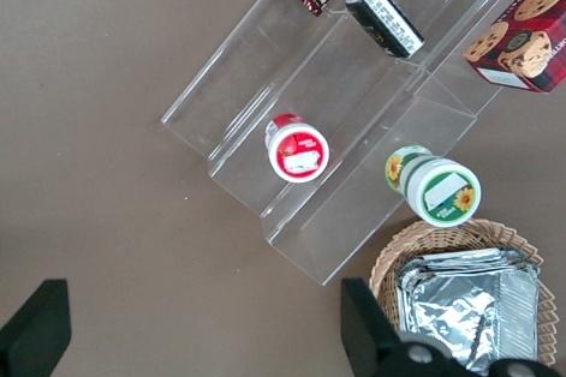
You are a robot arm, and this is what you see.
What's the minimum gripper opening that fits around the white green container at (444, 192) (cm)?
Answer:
5.0 centimetres
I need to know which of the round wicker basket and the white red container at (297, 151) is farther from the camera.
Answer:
the round wicker basket
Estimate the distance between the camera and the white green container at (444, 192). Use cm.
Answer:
37.6 centimetres
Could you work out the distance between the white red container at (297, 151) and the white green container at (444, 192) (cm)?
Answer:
11.9 centimetres
